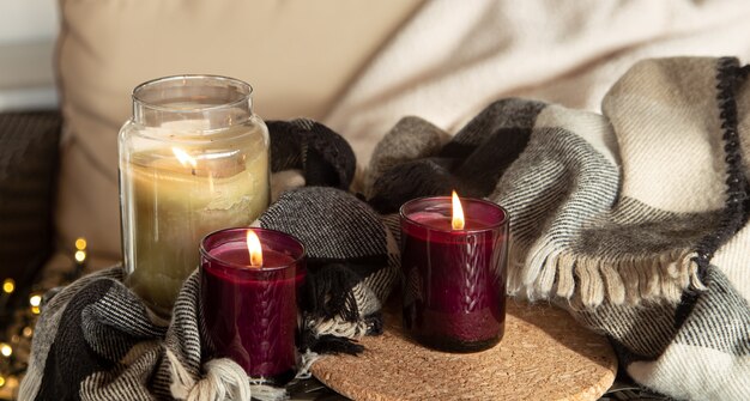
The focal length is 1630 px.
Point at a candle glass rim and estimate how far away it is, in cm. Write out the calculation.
Location: (159, 108)
Edge pixels: (131, 95), (252, 91)
Size in pixels = √((252 − 131)² + (95 − 91)²) = 121 px
Actual size ≈ 8.4 cm
Distance from the camera = focal length × actual size / size in pixels = 1630 × 8.4 / 121 = 113.2 cm
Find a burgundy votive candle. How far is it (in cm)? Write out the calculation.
Location: (454, 273)
Edge pixels: (449, 196), (458, 351)
Size in pixels = √((458 − 449)² + (351 − 196)²) = 155 px
Actual size ≈ 10.0 cm
Distance from the camera = focal length × actual size / size in pixels = 1630 × 10.0 / 155 = 105.2 cm
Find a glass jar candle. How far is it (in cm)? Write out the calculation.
Location: (186, 176)
Edge pixels: (147, 303), (217, 78)
Size in pixels = √((217 − 147)² + (303 − 78)²) = 236 px
Actual size ≈ 15.8 cm
Distance from the camera = focal length × actual size / size in pixels = 1630 × 15.8 / 236 = 109.1 cm
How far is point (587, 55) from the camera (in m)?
1.419
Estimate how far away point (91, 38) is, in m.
1.495
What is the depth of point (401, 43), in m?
1.444
